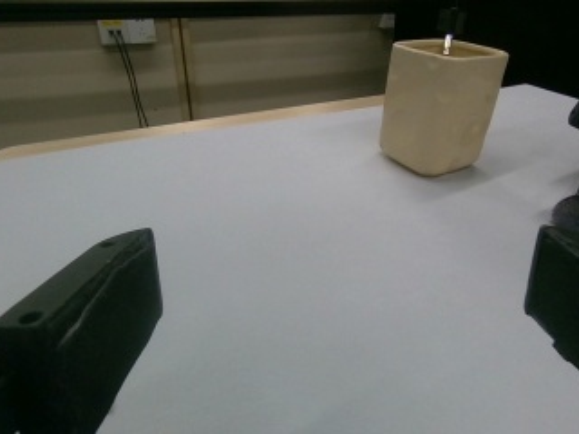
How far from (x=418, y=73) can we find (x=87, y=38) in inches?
49.49

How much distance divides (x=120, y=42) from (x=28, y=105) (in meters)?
0.35

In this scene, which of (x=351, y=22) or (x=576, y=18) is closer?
(x=576, y=18)

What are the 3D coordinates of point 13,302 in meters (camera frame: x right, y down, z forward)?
(-0.154, 0.048, 0.222)

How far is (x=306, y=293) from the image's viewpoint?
0.766ft

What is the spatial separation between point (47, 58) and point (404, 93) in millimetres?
1267

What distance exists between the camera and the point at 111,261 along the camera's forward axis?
0.07 metres

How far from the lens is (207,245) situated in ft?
0.89

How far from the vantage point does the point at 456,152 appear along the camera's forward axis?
0.35m

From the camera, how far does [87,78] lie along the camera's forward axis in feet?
4.24

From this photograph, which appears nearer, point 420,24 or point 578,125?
point 578,125

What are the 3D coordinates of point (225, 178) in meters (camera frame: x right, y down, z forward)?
(-0.057, -0.035, 0.351)

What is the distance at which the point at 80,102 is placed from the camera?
4.309 ft

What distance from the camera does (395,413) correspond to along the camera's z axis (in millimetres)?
171

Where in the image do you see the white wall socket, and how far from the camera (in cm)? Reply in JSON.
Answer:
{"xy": [127, 29], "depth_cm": 126.8}

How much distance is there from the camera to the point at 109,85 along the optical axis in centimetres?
133.1

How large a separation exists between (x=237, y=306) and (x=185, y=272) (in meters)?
0.05

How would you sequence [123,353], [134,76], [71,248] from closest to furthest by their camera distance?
[123,353]
[71,248]
[134,76]
